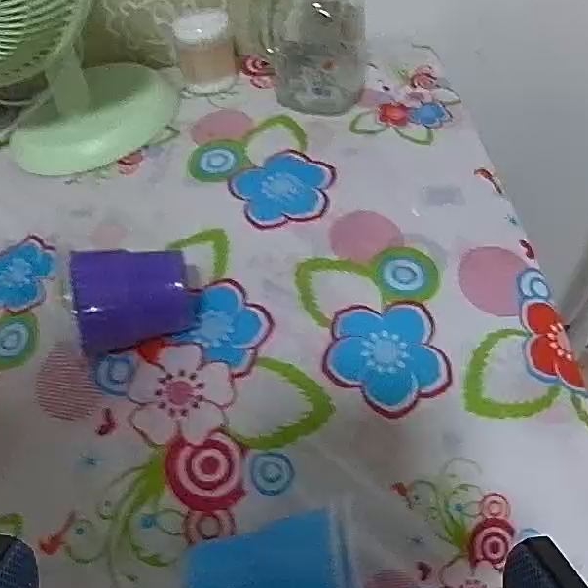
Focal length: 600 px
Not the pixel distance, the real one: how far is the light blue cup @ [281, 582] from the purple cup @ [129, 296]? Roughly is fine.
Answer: 19 centimetres.
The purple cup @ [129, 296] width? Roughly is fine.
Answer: 7 centimetres.
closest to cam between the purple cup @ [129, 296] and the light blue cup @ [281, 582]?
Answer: The light blue cup.
